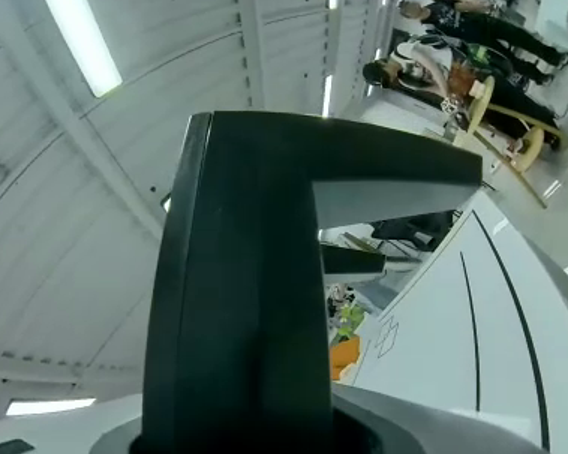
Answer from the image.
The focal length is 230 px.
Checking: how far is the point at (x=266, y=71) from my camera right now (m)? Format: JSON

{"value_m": 2.38}

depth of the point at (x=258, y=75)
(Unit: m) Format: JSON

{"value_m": 2.39}

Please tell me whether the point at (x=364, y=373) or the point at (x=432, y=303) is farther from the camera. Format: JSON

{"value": "point at (x=364, y=373)"}

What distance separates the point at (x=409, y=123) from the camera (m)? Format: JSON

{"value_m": 4.72}

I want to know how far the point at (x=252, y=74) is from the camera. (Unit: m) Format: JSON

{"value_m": 2.40}

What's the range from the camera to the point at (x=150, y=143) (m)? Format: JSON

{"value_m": 1.83}

